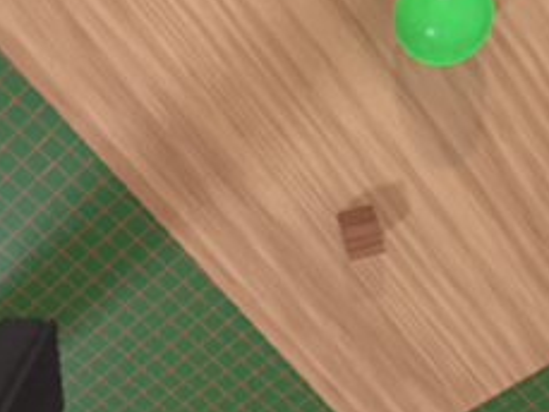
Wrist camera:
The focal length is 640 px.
| camera-to-point (89,360) distance | 0.495 meters |
| the cube at (360,233)–the ball at (442,15) distance | 0.151 meters |
| viewer distance to the cube at (360,233) | 0.428 meters |
| greater camera distance (point (44,82), the ball at (442,15)) | point (44,82) |
| farther one between point (113,3) and point (190,235) | point (190,235) |
| nearest pick (point (391,1), point (495,336)) | point (391,1) |
| point (272,104) camera distance | 0.421 meters |
